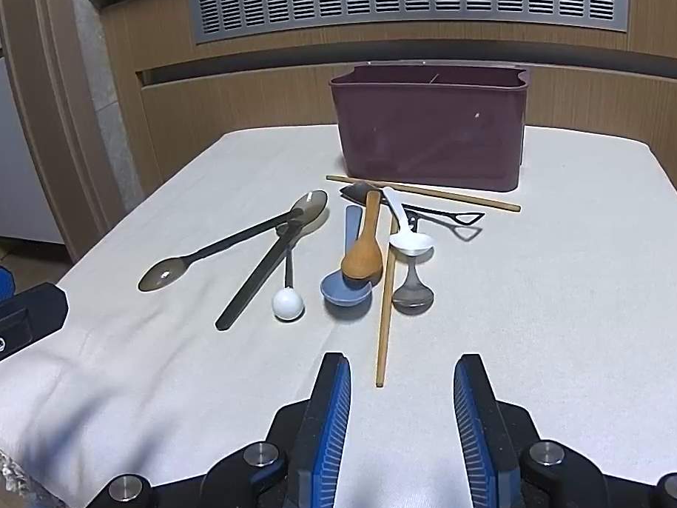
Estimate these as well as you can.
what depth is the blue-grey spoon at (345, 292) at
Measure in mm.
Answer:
Its depth is about 303 mm.
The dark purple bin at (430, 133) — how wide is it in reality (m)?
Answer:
I'd estimate 0.18 m.
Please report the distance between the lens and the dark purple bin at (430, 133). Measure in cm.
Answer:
42 cm or so.
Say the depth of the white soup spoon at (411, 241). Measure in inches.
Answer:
It's 14 in away.
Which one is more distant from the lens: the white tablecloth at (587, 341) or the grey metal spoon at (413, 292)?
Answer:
The grey metal spoon is the more distant one.
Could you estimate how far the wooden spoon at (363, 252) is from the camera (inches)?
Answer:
About 13 in.
